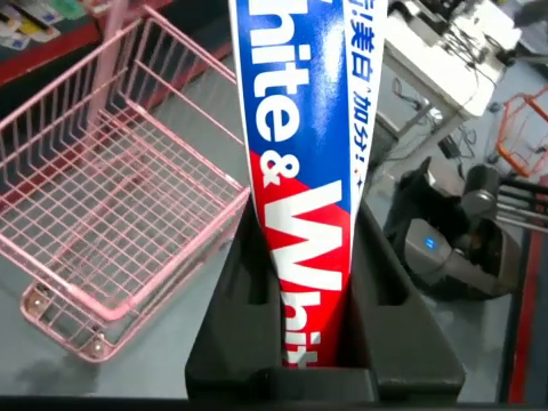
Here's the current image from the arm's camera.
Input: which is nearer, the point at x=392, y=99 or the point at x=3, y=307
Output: The point at x=3, y=307.
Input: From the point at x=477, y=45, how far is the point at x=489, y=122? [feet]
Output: ~4.3 feet.
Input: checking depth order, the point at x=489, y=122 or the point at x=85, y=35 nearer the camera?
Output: The point at x=85, y=35.
